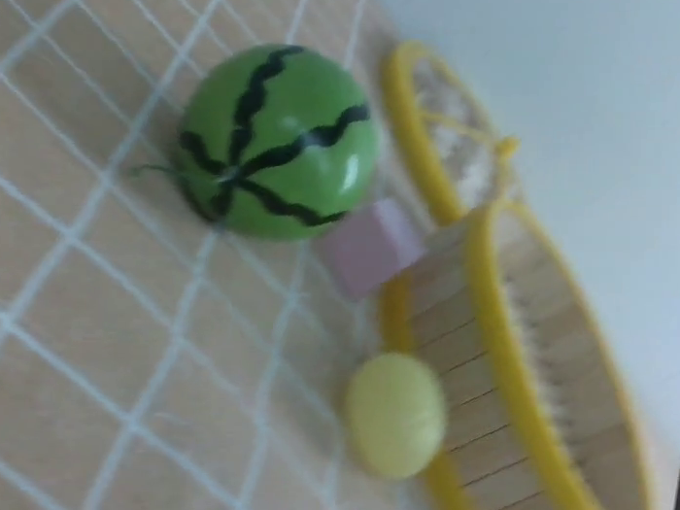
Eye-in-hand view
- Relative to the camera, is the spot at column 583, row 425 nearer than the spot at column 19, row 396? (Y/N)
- N
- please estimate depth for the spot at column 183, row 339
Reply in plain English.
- Looks like 30.4 centimetres.
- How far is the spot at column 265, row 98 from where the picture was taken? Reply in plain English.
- Around 32.0 centimetres.
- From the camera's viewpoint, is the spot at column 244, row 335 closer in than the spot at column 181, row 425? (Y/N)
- N
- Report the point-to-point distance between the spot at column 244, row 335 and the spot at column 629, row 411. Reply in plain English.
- Around 34.3 centimetres.
